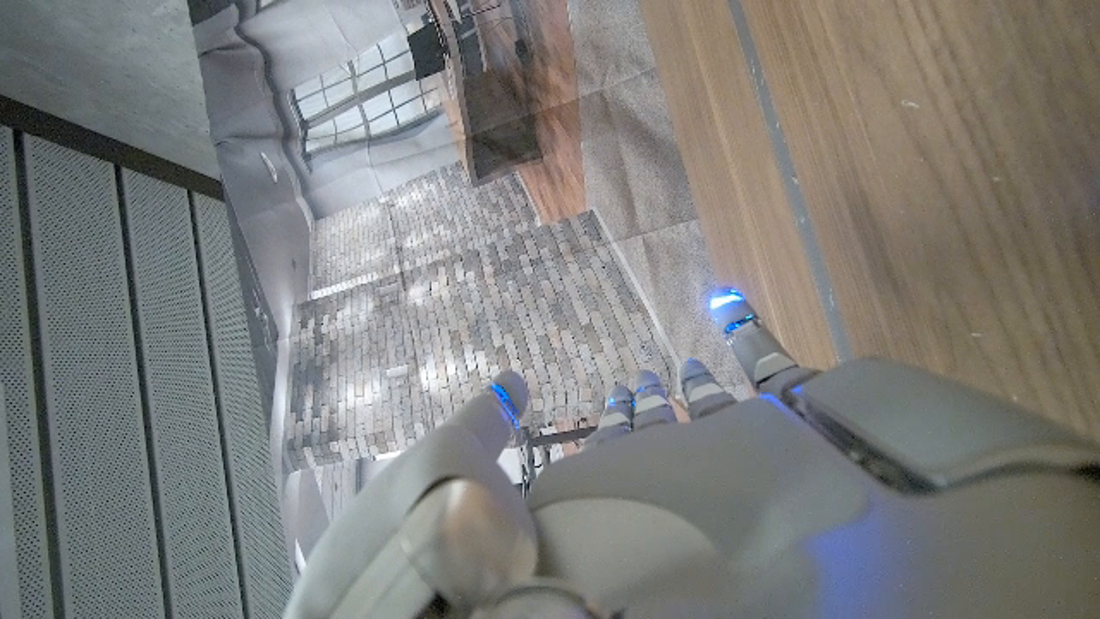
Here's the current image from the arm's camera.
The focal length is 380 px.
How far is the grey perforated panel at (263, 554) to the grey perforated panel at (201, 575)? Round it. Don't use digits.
Seven inches.

